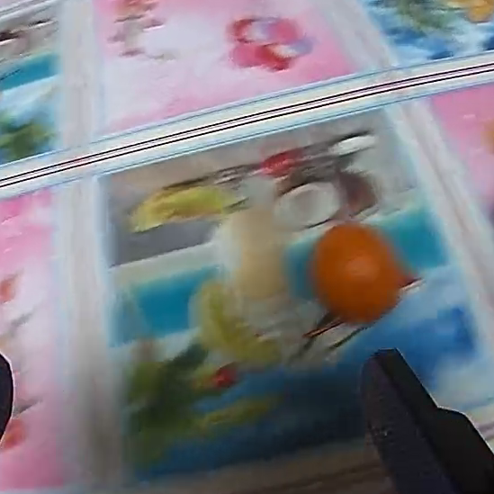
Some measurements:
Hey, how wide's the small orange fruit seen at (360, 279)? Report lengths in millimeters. Probably around 27 millimeters.
